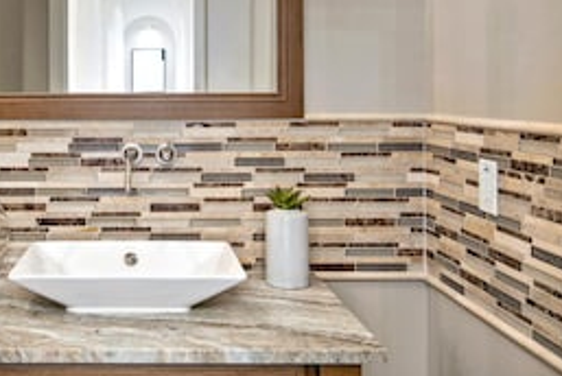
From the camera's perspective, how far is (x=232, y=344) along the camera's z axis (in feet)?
5.14

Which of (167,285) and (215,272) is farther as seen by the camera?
(215,272)

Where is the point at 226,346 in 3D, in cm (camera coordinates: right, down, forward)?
(-12, 31, 156)

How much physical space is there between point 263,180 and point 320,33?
1.44 feet

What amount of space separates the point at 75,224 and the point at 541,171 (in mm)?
1171

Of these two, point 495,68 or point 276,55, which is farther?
point 276,55

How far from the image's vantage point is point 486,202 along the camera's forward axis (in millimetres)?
1832

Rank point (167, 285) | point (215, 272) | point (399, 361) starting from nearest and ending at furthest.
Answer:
1. point (167, 285)
2. point (215, 272)
3. point (399, 361)

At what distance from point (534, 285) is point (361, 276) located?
2.17 ft

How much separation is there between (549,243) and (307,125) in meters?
0.76

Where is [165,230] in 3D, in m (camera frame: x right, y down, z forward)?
(-0.33, 0.12, 2.11)

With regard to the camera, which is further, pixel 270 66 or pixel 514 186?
pixel 270 66

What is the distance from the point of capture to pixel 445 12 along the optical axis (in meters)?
2.03

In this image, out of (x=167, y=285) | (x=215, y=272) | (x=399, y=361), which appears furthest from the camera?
(x=399, y=361)

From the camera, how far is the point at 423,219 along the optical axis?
2.23 m

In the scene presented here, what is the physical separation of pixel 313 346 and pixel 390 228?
2.34ft

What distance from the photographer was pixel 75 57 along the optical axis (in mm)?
2003

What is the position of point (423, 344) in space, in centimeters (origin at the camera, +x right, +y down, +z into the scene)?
(38, 42, 229)

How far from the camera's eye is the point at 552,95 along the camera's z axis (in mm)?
1532

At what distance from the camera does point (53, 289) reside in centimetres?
161

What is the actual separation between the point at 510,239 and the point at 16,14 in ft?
4.44

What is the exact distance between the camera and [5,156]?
2001mm

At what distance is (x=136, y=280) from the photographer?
162cm
